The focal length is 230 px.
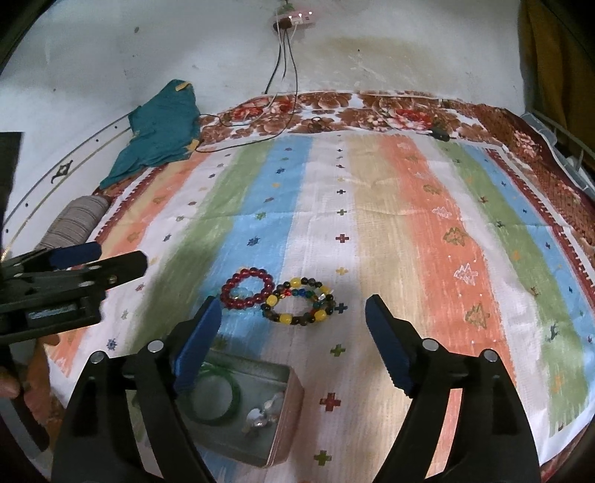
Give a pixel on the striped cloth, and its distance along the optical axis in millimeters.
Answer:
(409, 238), 324 millimeters

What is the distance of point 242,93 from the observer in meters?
0.889

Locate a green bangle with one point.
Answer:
[218,399]

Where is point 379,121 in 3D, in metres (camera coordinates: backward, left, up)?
(-0.689, -0.292, 0.430)

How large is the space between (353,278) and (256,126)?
740 millimetres

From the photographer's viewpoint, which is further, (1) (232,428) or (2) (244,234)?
(2) (244,234)

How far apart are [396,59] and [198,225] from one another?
992mm

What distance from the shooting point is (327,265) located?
31.5cm

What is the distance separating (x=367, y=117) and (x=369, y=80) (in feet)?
0.823

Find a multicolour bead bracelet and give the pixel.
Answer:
[300, 301]

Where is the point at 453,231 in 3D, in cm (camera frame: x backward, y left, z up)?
(-32.0, -26.2, 1.9)

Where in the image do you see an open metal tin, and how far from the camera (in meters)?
(288, 416), 0.143 meters

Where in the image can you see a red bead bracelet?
(246,289)

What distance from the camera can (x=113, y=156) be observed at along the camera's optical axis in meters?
0.824

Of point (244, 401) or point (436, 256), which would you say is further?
point (436, 256)

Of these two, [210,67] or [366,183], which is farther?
[210,67]

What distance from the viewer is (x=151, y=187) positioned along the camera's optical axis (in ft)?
2.008

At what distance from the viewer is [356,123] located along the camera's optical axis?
27.45 inches

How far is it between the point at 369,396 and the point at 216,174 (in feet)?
1.945

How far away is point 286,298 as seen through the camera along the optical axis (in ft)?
0.949

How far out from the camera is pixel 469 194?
0.388 m

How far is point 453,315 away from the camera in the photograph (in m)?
0.229
